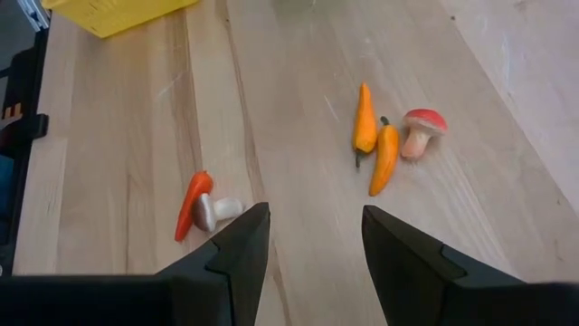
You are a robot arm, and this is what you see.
Suppose a light puff of air blows the pale mushroom at <201, 208> slightly toward the camera's right. Do the pale mushroom at <201, 208> and the red-capped mushroom at <421, 131> end up closer together or further apart?
Answer: closer together
In pixel coordinates, is x of the pale mushroom at <201, 208> minus x of the red-capped mushroom at <421, 131> positive or negative?
Answer: negative
